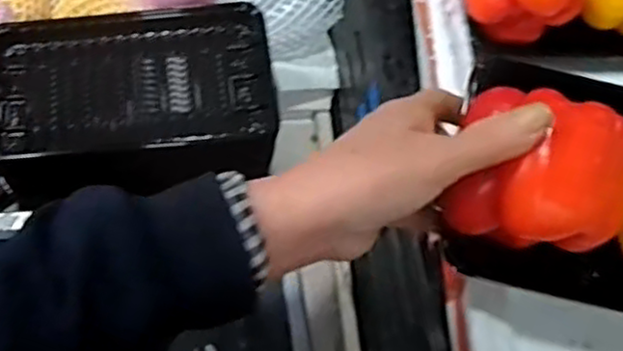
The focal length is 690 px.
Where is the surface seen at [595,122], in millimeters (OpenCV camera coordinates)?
(135, -27, 381)

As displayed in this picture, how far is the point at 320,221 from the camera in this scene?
34.8 centimetres

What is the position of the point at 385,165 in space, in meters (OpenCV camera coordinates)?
(0.033, -0.006, 0.355)

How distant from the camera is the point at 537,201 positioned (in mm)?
375

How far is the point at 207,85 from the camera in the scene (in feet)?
1.91

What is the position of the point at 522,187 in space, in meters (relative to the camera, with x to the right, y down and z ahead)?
(0.099, 0.005, 0.375)

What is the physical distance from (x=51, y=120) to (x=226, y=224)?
294mm

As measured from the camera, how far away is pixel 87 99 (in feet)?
1.85

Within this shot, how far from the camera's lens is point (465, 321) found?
480mm

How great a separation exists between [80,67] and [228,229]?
31.6 centimetres

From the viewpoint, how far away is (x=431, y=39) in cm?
54.9

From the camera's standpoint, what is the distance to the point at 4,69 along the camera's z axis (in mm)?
558

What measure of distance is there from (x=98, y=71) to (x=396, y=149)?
0.32 metres

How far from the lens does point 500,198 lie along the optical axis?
1.262 feet

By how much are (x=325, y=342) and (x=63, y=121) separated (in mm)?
321

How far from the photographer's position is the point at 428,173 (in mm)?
357
